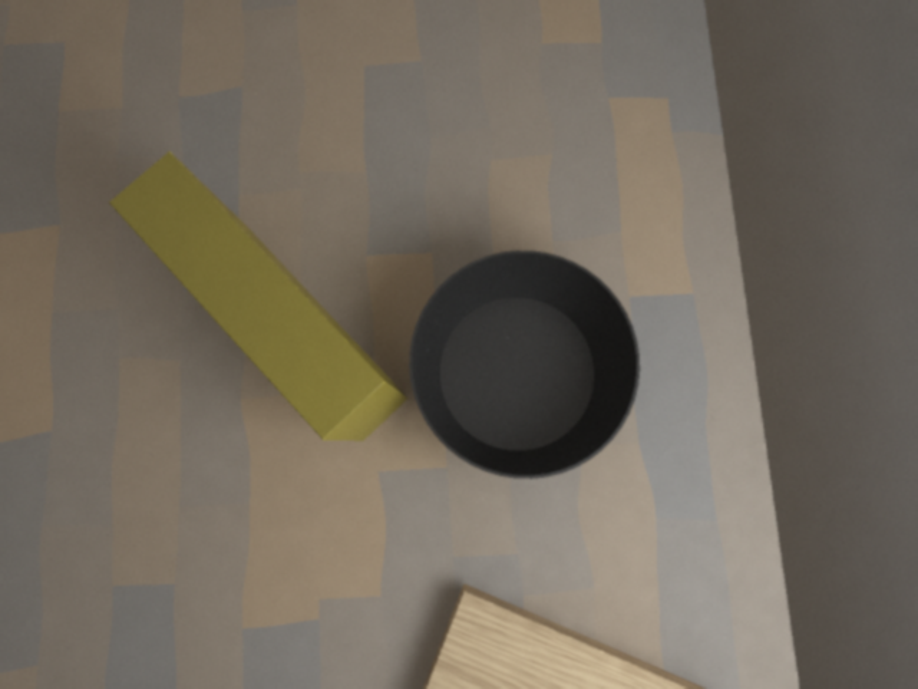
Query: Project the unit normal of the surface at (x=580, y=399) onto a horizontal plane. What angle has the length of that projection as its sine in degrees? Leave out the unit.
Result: 1
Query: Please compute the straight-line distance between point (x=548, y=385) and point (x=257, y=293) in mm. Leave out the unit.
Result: 224
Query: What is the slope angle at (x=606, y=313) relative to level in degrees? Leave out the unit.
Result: 82
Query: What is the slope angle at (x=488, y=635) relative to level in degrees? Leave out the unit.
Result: 0
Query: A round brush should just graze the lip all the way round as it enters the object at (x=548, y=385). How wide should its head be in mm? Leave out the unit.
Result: 147
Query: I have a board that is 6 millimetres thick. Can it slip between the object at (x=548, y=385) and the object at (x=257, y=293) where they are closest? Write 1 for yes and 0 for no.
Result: 1
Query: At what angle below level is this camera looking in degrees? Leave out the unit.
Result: 81
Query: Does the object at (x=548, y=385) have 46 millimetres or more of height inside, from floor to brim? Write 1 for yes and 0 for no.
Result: 1
